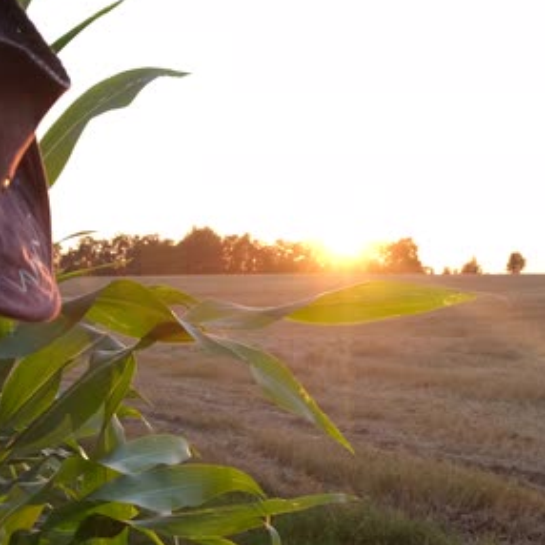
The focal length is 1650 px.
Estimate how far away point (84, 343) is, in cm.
196.1
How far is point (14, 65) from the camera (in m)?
1.38
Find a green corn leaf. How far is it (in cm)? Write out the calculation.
Location: (334, 307)
Endpoints: (189, 319), (471, 296)
Size in the image = sqrt((471 - 189)^2 + (319 - 296)^2) = 283 px
Actual size: about 32.0 cm
Distance = focal length * actual size / size in the image = 1650 * 32.0 / 283 = 186.6 cm
